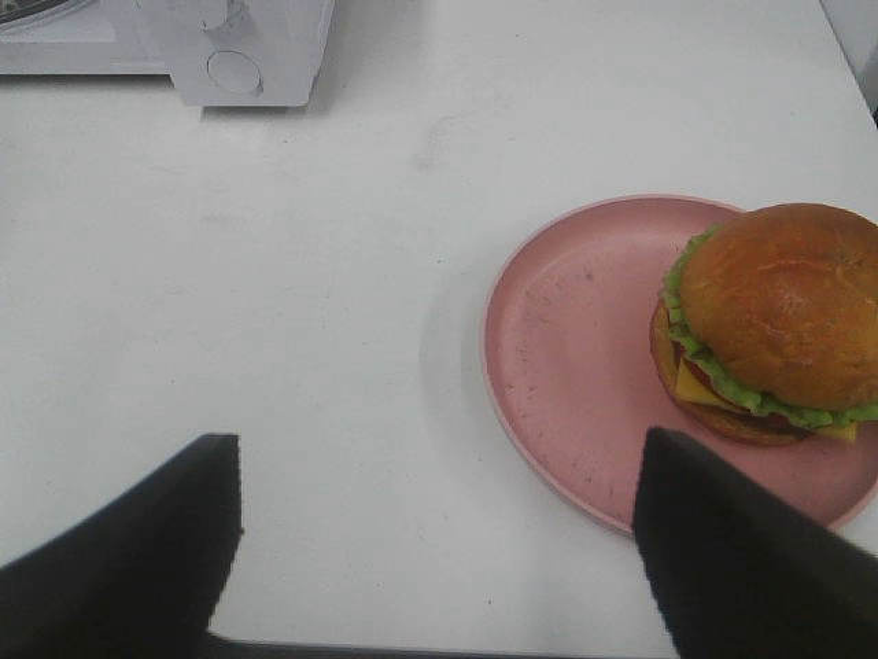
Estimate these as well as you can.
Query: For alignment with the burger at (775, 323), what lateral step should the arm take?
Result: I'd say 143 mm right.
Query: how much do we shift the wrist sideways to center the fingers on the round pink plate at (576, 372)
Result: 82 mm right to line up with the round pink plate at (576, 372).
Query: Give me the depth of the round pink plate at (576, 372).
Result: About 381 mm from the camera.
